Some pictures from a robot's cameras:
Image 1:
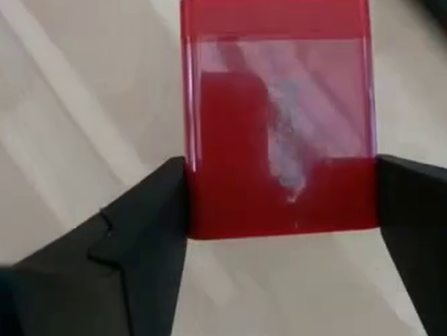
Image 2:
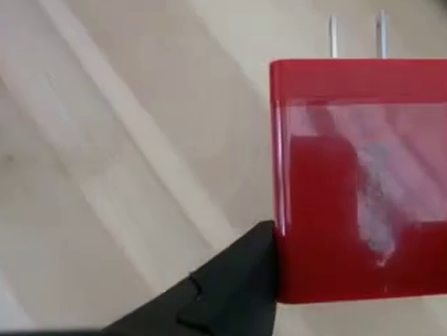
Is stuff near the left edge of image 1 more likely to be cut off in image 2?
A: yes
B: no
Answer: B
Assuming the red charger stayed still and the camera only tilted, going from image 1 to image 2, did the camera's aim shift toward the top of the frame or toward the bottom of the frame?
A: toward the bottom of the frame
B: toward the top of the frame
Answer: B
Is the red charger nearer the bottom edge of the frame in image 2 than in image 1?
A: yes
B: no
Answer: A
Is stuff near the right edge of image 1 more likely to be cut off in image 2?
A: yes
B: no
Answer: A
